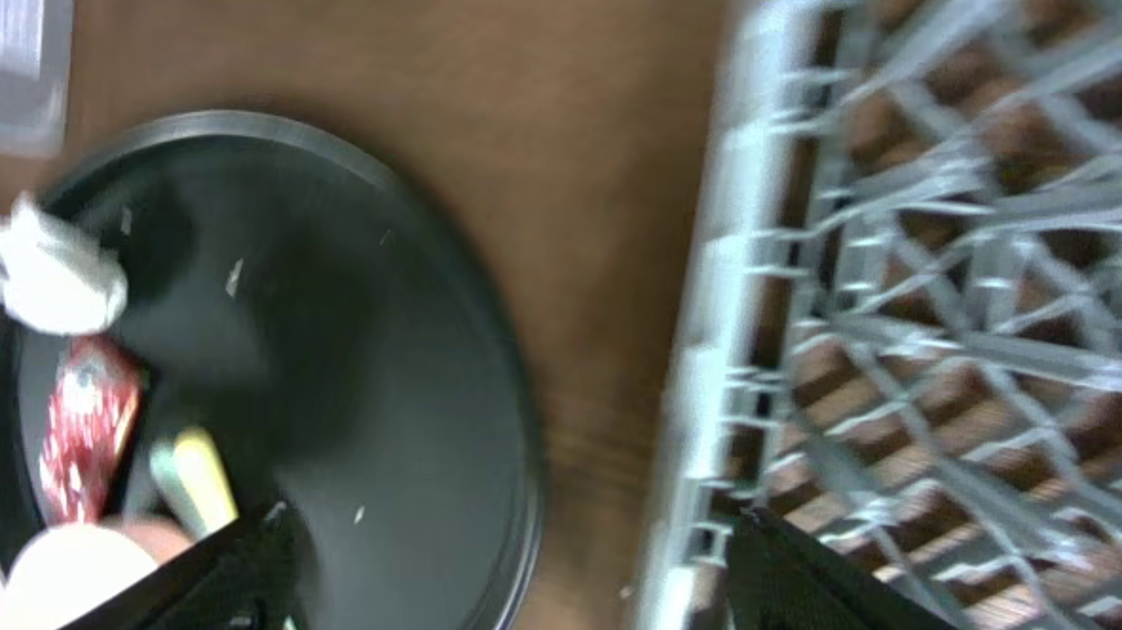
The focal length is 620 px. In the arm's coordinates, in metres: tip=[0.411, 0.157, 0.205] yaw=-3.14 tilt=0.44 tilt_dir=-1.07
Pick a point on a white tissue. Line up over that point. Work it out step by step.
White tissue: pixel (57, 283)
Spot straight below the gripper: (608, 363)
Error right in the picture ≈ -0.289 m
Error up in the picture ≈ 0.038 m
Picture right, in the arm's axes = (cos(yaw), sin(yaw)) = (cos(-3.14), sin(-3.14)) = (-1.000, -0.002)
Picture up, in the arm's axes = (-sin(yaw), cos(yaw)) = (0.002, -1.000)
Move = error right × picture right + error up × picture up = -0.289 × (-1.000, -0.002) + 0.038 × (0.002, -1.000) = (0.289, -0.037) m
New position = tip + move = (0.411, 0.157) + (0.289, -0.037) = (0.700, 0.120) m
Length of the move = √(0.289² + (-0.037)²) = 0.291 m
Lined up before the move (within 0.02 m)? 0.291 ≥ 0.02, so no
